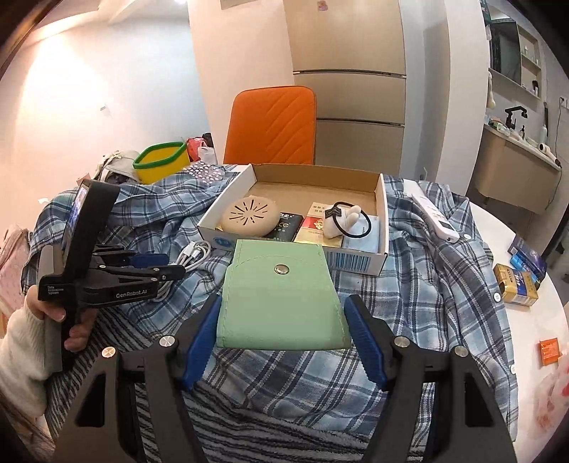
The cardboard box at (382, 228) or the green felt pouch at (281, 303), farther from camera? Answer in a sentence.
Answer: I'd go with the cardboard box.
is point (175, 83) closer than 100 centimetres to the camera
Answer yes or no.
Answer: No
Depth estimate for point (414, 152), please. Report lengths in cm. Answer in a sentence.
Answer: I'd estimate 129.1 centimetres.
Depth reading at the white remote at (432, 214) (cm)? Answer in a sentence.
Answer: It's 26.2 centimetres away.
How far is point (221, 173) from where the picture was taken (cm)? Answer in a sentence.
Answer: The camera is 47.1 centimetres from point (221, 173).
